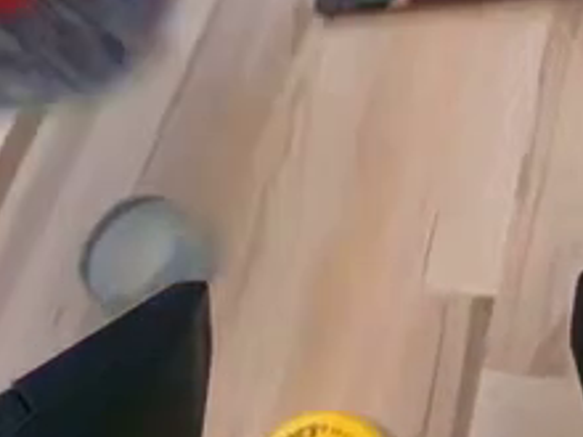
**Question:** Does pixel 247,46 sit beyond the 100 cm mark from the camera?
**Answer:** no

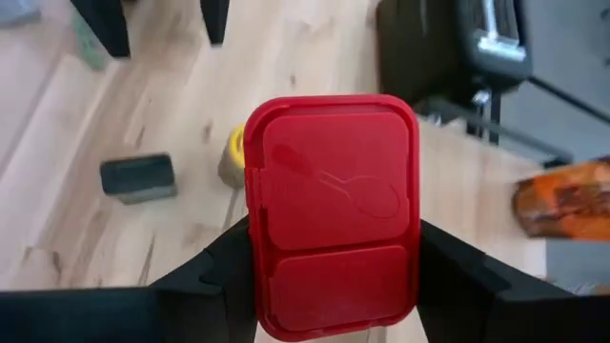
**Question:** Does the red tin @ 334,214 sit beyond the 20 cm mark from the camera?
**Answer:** no

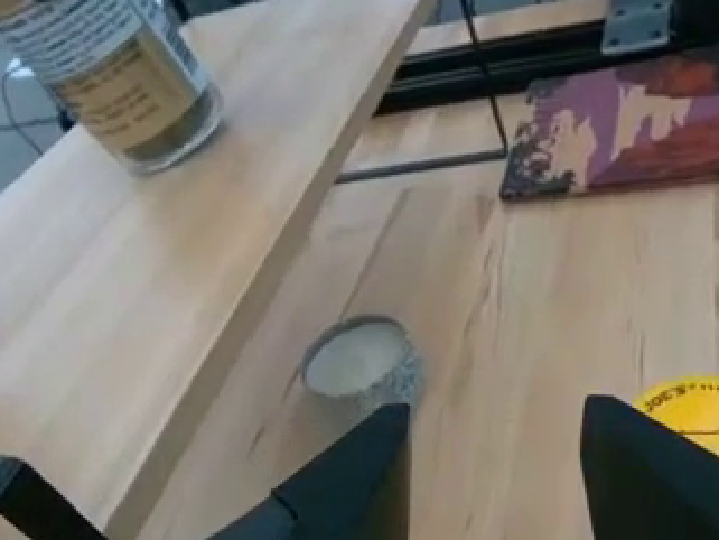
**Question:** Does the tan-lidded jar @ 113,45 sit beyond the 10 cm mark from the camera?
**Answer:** yes

